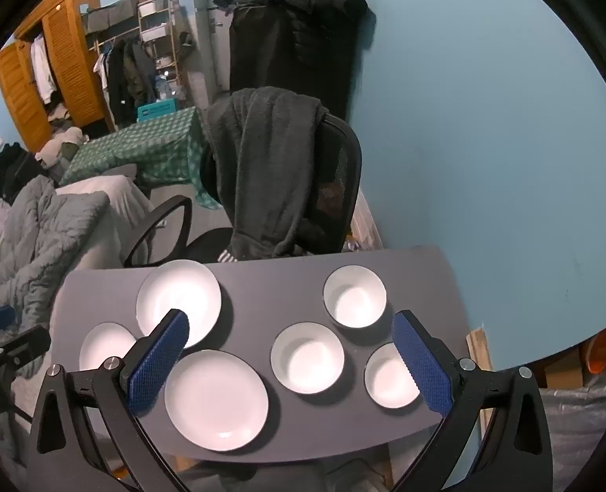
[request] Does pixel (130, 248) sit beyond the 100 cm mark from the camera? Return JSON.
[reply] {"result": false}
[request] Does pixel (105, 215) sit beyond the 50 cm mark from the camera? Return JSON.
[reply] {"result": true}
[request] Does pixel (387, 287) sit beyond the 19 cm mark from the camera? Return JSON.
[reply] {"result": true}
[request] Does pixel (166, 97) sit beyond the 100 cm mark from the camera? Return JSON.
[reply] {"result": true}
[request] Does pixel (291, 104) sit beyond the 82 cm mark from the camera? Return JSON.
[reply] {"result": false}
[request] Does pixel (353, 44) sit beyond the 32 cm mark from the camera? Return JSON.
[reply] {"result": true}
